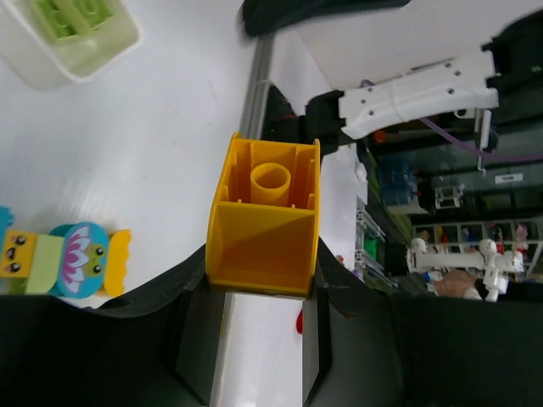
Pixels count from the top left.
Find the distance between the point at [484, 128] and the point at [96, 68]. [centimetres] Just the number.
73.7

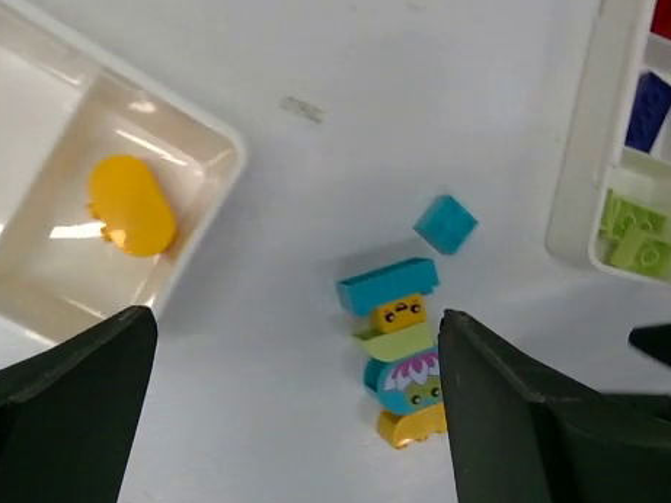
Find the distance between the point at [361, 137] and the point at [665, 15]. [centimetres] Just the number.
25.5

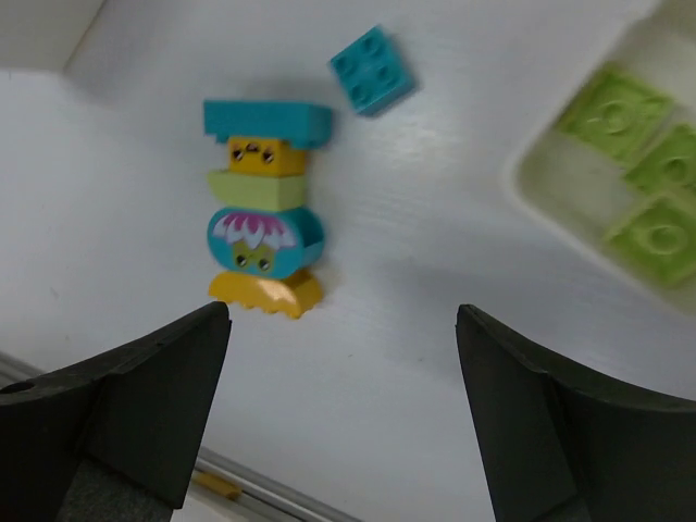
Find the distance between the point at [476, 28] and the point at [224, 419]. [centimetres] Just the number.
30.7

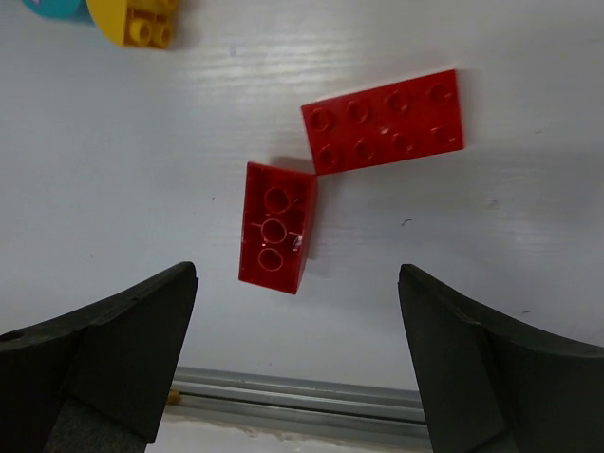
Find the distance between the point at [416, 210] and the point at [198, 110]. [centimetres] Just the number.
12.1

